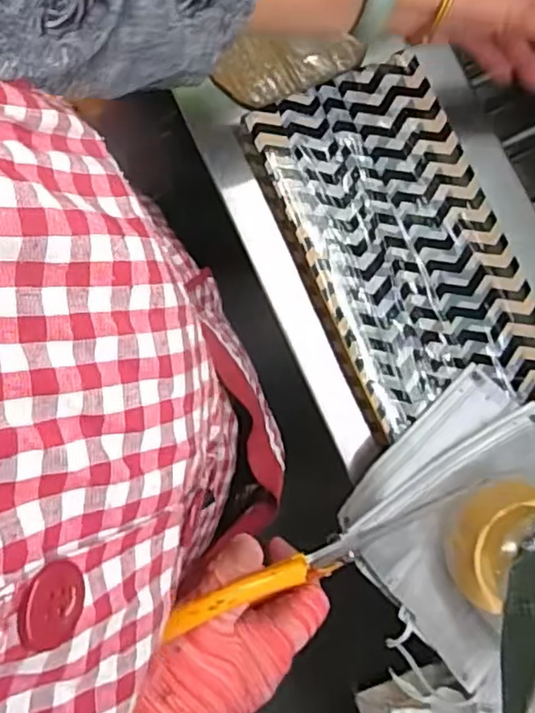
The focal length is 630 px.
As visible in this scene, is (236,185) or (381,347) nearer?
(381,347)

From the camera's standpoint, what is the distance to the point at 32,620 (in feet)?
0.628

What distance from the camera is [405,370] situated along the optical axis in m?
0.506

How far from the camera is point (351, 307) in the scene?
501mm

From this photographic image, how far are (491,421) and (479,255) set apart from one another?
0.421ft

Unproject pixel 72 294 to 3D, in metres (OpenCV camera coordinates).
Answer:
(-0.060, -0.020, 0.194)

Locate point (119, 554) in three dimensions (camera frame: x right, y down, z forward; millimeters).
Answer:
(-50, 65, 226)

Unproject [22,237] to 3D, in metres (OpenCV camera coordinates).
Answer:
(-0.068, -0.033, 0.172)

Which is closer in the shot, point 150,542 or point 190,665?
point 150,542

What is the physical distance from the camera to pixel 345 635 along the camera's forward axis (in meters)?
1.371

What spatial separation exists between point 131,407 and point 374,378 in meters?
0.321

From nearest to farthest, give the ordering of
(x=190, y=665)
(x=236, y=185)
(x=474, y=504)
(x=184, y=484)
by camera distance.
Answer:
(x=184, y=484)
(x=190, y=665)
(x=474, y=504)
(x=236, y=185)

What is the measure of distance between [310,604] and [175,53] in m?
0.304

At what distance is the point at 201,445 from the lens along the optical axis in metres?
0.264

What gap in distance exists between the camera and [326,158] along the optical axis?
19.44 inches

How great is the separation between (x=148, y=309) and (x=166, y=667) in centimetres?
18.4

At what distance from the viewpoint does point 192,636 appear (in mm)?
322

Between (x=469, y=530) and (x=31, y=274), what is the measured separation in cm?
36.8

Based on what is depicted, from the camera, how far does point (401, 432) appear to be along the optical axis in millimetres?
509

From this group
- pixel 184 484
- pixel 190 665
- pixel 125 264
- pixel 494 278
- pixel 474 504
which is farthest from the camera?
pixel 494 278

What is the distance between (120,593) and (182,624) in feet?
0.306

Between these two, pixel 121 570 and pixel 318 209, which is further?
pixel 318 209

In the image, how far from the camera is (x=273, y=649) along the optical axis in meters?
0.341
